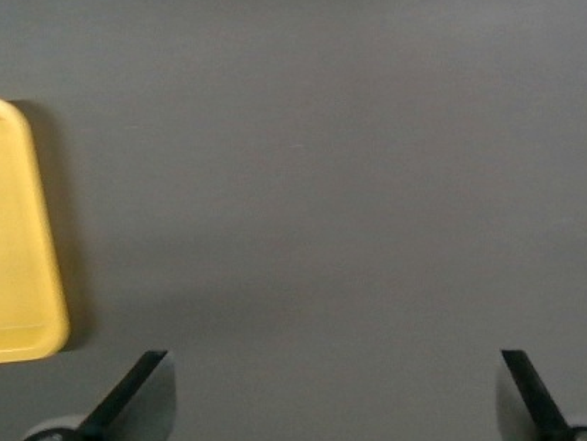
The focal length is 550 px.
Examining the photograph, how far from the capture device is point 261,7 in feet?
1.712

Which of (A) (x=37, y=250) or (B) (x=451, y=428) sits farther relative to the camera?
(B) (x=451, y=428)

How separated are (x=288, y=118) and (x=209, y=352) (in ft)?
0.876

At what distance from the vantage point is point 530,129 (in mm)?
534

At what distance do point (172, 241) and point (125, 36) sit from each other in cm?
20.9

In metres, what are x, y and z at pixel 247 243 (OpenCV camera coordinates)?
(-0.046, 0.023, 0.584)

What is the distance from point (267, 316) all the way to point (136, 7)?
0.338m

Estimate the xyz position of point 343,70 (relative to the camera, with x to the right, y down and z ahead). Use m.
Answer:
(0.050, -0.149, 0.532)

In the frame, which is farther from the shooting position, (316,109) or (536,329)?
(536,329)

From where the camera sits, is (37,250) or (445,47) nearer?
(445,47)

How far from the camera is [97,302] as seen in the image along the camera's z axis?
0.611 metres

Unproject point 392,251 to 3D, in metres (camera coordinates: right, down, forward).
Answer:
(0.105, 0.033, 0.576)

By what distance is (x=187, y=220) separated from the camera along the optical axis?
1.908ft

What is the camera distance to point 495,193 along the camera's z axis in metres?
0.554

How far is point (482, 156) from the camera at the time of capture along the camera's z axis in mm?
544

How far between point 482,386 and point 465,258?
0.153 m

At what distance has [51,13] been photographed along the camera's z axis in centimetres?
53.7

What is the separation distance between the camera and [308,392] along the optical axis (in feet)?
2.047

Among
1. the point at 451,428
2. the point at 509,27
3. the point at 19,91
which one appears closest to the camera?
the point at 509,27

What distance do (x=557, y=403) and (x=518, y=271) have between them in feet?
0.557

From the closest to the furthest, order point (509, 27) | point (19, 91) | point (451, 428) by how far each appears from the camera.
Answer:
point (509, 27)
point (19, 91)
point (451, 428)

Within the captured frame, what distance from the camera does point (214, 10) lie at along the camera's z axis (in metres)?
0.525

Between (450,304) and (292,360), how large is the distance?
18.2 centimetres
